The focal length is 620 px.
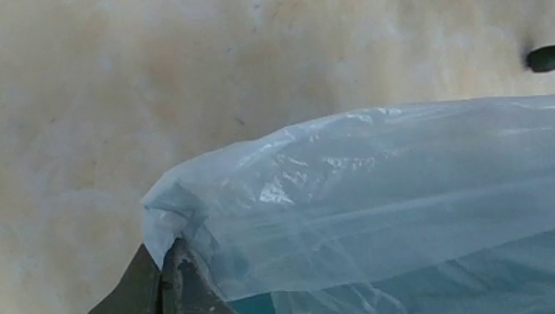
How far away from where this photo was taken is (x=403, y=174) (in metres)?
0.229

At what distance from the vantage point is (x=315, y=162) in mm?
213

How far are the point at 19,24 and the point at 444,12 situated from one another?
0.297 metres

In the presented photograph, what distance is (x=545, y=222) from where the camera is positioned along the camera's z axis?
24.2 centimetres

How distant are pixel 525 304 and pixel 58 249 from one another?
0.175 metres

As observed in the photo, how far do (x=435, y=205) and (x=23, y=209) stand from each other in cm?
14.9

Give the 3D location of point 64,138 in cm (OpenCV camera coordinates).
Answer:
(-8.2, -0.7, 22.6)

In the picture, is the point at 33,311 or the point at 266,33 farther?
the point at 266,33

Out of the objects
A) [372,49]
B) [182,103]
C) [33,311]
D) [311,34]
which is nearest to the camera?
[33,311]

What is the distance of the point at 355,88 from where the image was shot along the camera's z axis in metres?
0.359

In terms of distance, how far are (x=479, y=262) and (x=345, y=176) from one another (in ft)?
0.212

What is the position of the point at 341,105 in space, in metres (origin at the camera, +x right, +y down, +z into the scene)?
(0.033, -0.028, 0.348)

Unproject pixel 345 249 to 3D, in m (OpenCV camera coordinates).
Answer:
(0.023, 0.033, 0.223)

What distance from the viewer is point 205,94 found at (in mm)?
278

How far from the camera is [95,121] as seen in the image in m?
0.236

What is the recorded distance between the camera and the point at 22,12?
214mm

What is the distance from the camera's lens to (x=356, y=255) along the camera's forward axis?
0.226 m

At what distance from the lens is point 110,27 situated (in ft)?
0.794

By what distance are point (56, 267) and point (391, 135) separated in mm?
133

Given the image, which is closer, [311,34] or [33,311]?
[33,311]

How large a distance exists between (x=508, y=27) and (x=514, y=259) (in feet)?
0.968

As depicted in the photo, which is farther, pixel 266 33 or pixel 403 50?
pixel 403 50

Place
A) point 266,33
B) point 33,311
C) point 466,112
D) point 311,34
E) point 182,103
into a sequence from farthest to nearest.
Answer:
1. point 311,34
2. point 266,33
3. point 182,103
4. point 466,112
5. point 33,311
